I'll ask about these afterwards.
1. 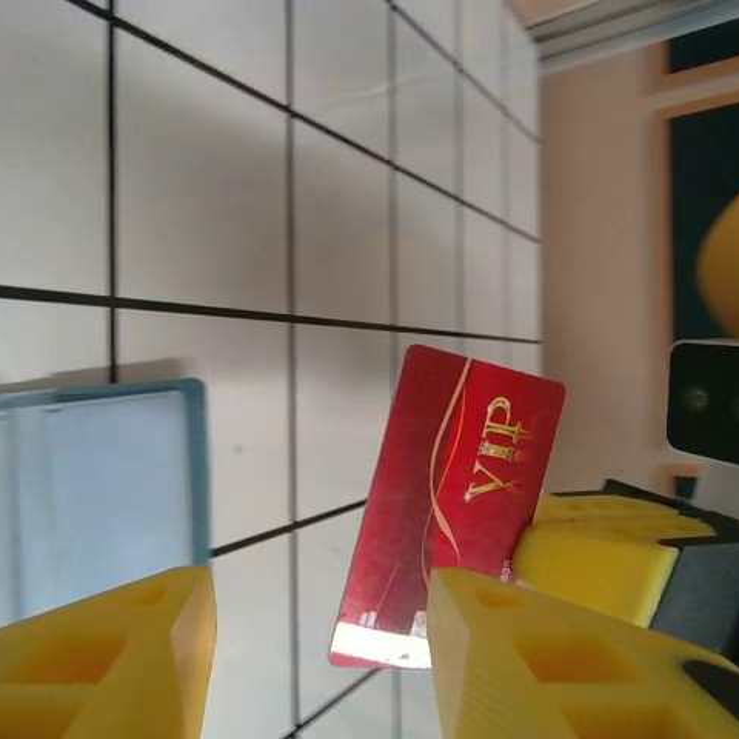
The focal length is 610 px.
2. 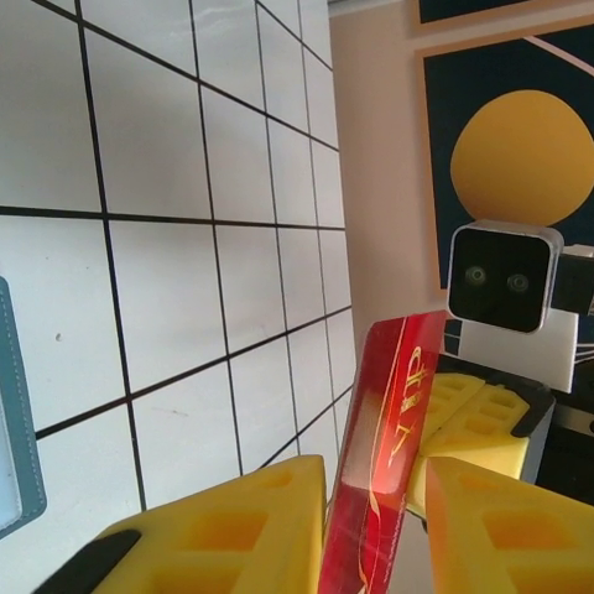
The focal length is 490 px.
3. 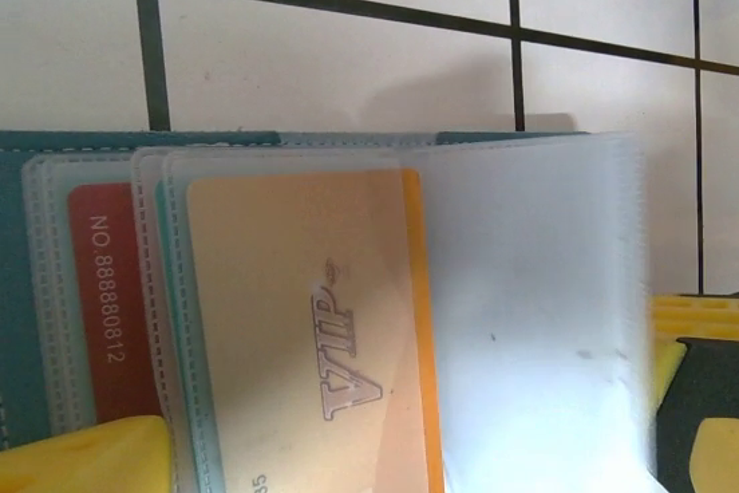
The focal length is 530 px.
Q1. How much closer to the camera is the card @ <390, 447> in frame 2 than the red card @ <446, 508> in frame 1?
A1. 51 millimetres

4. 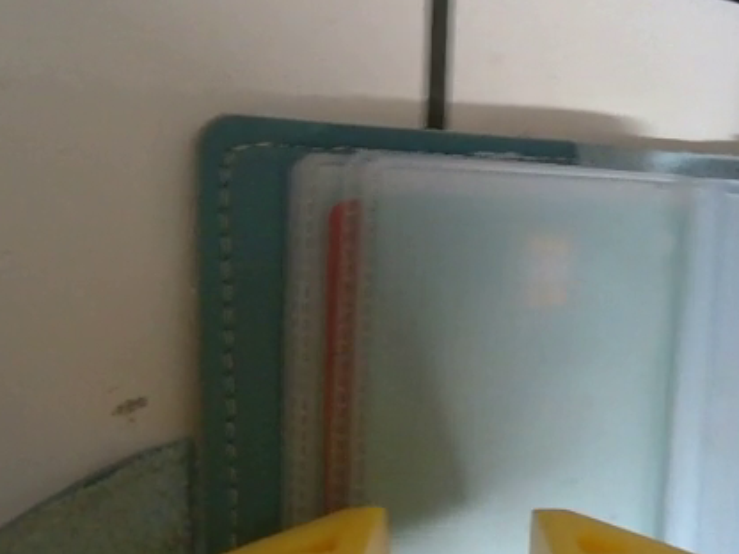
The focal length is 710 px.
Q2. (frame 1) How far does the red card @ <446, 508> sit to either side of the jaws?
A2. 34 millimetres right

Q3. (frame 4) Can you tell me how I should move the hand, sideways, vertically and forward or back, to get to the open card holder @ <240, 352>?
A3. 28 millimetres left; 25 millimetres up; 8 millimetres forward

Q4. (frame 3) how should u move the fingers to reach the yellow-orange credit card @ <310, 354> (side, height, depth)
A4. 25 millimetres left; 7 millimetres up; 16 millimetres forward

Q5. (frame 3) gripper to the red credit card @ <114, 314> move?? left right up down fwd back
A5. 56 millimetres left; 21 millimetres up; 9 millimetres forward

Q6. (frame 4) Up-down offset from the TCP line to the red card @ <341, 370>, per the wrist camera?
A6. 21 millimetres up

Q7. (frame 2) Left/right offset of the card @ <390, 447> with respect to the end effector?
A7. 3 millimetres right

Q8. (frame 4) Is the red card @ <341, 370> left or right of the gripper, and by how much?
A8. 16 millimetres left

